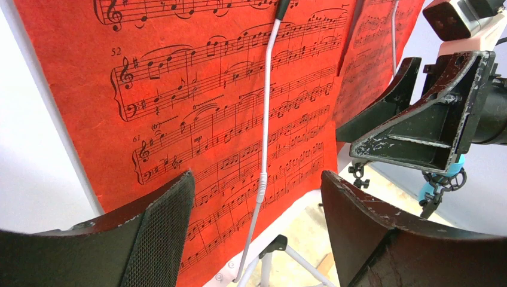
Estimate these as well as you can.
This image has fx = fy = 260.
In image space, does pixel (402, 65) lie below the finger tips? No.
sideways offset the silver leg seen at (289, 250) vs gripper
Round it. 6 cm right.
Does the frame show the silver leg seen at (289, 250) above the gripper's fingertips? No.
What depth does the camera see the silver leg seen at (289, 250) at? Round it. Approx. 47 cm.
